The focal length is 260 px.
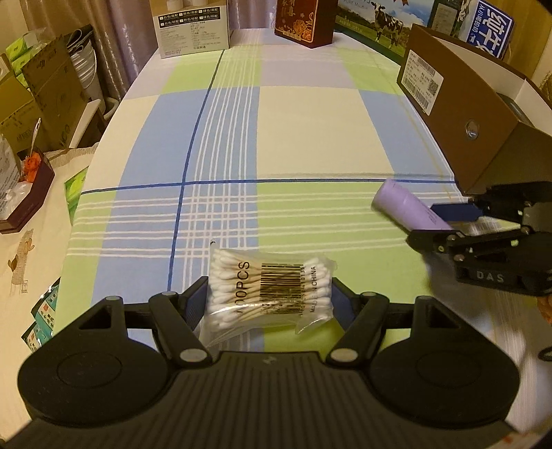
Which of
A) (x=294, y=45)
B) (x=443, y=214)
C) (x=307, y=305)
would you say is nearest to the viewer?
(x=307, y=305)

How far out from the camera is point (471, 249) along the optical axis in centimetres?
14.1

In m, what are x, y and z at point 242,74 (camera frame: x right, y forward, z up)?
(-0.041, 0.349, 0.221)

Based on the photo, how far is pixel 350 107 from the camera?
31.0 centimetres

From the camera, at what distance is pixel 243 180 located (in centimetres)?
24.3

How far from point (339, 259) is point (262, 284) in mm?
91

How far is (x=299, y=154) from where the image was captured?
262mm

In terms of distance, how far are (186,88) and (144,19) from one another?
1.177 meters

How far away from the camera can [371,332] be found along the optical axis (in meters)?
0.071

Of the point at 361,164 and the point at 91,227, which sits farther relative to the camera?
the point at 361,164

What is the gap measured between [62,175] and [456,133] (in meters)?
0.954

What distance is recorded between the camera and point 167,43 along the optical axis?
365 mm

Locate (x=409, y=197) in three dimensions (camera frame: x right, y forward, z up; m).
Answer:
(0.124, 0.204, 0.019)

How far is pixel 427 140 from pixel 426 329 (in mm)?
308

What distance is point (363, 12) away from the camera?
0.390 m

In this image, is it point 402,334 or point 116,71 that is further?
point 116,71

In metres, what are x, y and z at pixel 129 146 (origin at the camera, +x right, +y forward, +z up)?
(-0.169, 0.268, 0.087)

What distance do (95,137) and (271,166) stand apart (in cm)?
117.3

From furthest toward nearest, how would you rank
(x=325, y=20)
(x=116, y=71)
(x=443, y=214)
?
(x=116, y=71) → (x=325, y=20) → (x=443, y=214)

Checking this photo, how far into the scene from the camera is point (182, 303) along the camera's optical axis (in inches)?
4.05

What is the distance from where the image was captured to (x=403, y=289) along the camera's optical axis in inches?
7.41

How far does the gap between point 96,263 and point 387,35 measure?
0.604m
